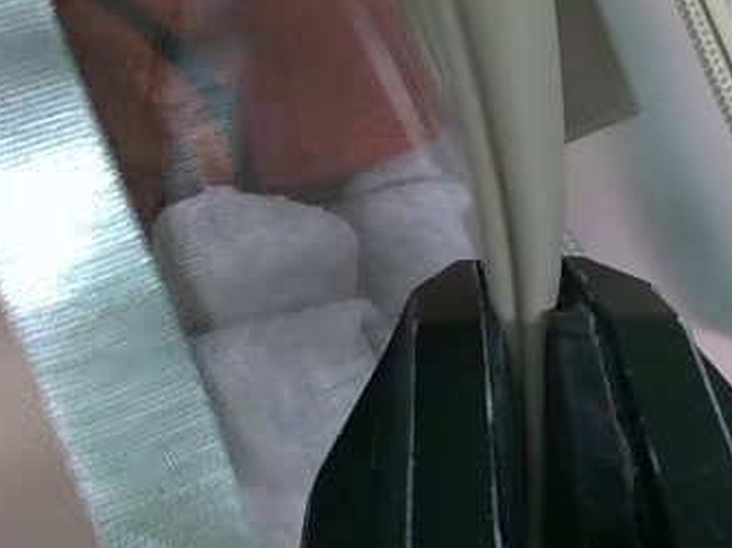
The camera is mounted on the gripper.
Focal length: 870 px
**Question:** If you measured from the camera, would point x=20, y=260 or point x=532, y=398 be closer?
**Answer:** point x=532, y=398

**Question:** If you measured from the camera, would point x=647, y=319 or point x=99, y=252 be closer?
**Answer:** point x=647, y=319

**Question:** If you measured from the camera, would point x=16, y=284 or point x=610, y=278 be closer?
**Answer:** point x=610, y=278

